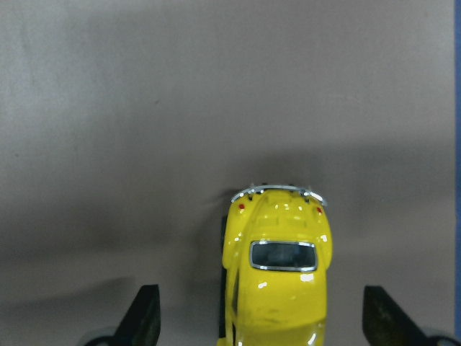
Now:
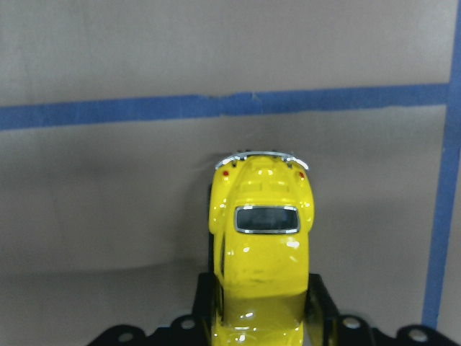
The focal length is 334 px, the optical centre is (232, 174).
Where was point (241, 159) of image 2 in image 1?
moved
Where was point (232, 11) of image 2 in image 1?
out of view
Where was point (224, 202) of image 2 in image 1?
moved
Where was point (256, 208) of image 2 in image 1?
moved
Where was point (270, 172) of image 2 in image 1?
moved
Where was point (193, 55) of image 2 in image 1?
out of view
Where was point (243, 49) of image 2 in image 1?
out of view
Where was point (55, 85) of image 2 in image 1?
out of view
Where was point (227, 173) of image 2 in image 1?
moved
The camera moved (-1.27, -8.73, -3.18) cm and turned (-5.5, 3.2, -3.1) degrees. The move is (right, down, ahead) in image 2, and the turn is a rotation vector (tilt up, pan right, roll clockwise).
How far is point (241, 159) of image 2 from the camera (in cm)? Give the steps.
Same point in image 1: it moved, so can't triangulate
Depth ~ 15.1 cm
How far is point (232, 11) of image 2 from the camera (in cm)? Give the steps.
Same point in image 1: out of view, so can't triangulate
Depth ~ 14.8 cm
